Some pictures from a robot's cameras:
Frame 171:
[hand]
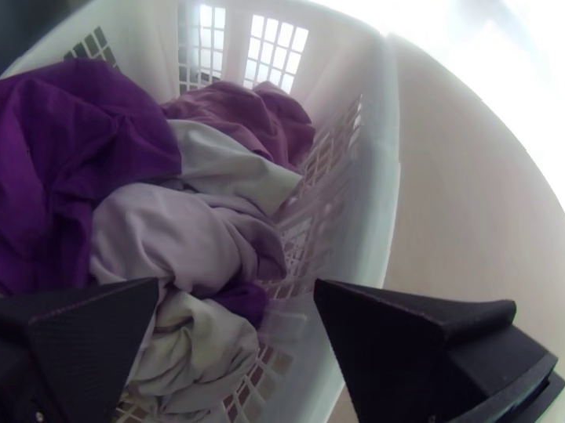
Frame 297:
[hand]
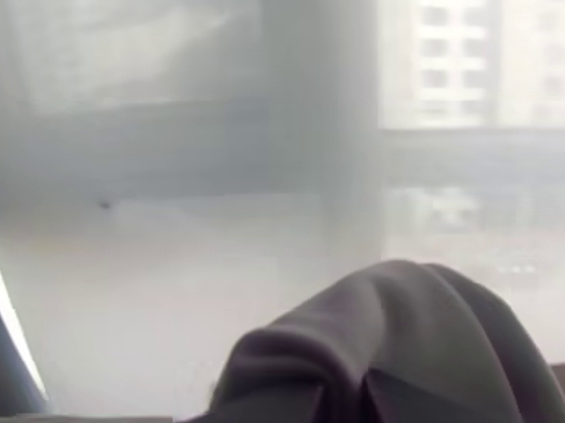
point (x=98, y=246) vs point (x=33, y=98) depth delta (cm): 11
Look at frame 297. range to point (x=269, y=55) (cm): 62
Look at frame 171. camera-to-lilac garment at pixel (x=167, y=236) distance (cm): 19
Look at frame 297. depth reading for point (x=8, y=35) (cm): 63
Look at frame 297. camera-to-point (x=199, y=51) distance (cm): 62
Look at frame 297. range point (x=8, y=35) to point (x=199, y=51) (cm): 25
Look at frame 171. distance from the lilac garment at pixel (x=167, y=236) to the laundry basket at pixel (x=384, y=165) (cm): 17
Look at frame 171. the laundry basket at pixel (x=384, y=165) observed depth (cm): 18
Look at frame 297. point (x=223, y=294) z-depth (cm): 80
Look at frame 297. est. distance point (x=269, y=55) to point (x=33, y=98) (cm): 31
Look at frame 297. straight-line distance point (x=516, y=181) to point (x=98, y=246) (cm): 58
